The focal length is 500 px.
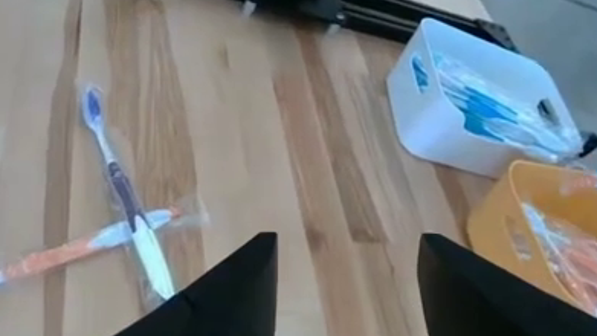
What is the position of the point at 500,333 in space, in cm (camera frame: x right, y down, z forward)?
(2.9, 2.4, 7.0)

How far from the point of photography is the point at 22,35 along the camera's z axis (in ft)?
1.298

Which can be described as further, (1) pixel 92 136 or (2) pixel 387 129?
(2) pixel 387 129

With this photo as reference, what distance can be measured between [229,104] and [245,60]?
0.221ft

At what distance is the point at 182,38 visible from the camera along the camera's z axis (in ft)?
1.558

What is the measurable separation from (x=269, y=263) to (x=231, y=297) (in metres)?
0.017

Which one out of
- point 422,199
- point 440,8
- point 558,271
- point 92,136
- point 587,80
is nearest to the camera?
point 92,136

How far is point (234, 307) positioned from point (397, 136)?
481 mm

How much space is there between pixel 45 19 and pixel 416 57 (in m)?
0.358

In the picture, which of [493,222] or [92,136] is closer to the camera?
[92,136]

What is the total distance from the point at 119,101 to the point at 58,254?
0.140 m

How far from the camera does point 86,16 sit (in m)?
0.438

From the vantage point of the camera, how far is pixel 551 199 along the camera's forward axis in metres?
0.513

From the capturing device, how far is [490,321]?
7.2cm

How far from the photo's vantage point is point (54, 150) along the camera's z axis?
0.351 m

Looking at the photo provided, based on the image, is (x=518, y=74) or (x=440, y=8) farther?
(x=440, y=8)

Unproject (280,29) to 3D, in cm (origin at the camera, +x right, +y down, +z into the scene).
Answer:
(-2.1, -15.4, 55.3)

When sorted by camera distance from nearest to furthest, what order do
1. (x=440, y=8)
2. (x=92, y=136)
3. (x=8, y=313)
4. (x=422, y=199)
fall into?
(x=8, y=313) → (x=92, y=136) → (x=422, y=199) → (x=440, y=8)

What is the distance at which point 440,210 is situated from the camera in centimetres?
49.7

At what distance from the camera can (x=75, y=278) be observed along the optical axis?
1.014ft

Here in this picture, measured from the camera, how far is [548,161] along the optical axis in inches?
19.63

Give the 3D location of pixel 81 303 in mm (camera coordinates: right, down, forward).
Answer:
(-133, 83, 302)

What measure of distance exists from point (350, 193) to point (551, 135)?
22.3cm
